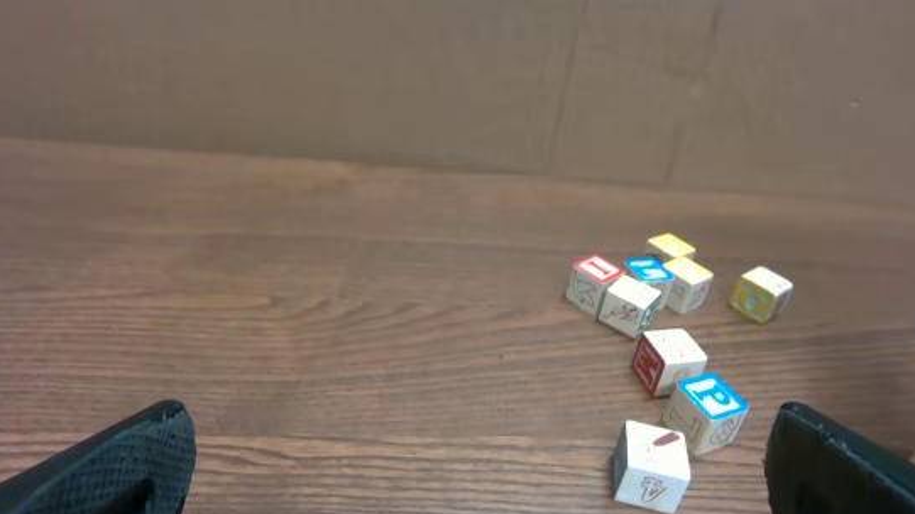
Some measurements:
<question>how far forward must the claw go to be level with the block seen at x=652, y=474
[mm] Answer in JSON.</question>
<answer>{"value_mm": 116}</answer>
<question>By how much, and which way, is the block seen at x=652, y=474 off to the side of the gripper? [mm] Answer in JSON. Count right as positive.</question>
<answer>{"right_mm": 87}</answer>
